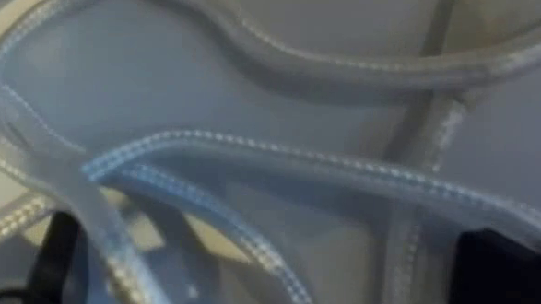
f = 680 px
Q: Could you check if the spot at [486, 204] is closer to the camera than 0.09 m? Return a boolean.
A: false
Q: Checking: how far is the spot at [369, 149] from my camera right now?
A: 0.17 m
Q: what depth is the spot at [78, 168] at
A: 0.16 m
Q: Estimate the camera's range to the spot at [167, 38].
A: 0.16 m
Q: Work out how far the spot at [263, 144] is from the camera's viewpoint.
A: 0.16 m
